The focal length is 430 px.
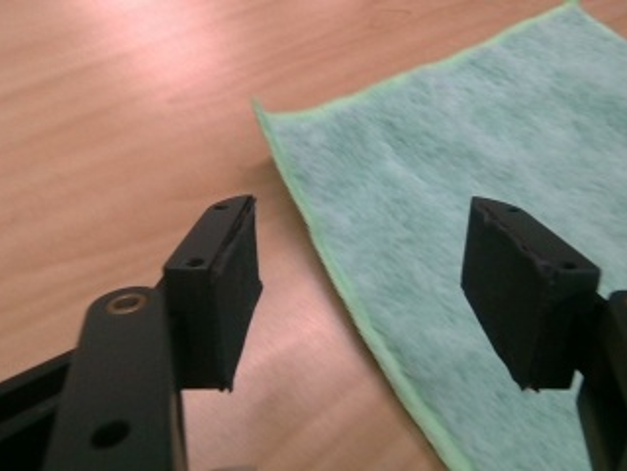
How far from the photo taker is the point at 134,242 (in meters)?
0.173

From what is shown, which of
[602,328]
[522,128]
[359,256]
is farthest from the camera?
[522,128]

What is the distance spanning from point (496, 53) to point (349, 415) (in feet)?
0.700

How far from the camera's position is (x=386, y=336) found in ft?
0.507

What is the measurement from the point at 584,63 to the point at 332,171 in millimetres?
175

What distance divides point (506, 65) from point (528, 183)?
0.086 metres

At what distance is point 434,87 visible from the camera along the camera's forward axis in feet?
0.709

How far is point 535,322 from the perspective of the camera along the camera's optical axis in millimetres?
63

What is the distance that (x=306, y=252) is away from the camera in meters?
0.173

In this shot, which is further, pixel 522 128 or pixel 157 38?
pixel 157 38

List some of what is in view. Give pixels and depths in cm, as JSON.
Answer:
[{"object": "cloth", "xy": [547, 185], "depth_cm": 18.9}]

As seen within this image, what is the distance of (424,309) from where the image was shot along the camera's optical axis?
15.9cm

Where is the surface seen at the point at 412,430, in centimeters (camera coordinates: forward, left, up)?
(14.0, -3.3, -6.5)

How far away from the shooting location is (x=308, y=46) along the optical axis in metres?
0.238

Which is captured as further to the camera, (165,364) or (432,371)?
(432,371)

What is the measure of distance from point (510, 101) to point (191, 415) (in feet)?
0.686

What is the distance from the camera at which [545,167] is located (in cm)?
19.5

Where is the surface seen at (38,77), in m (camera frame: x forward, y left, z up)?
(0.220, 0.138, 0.079)
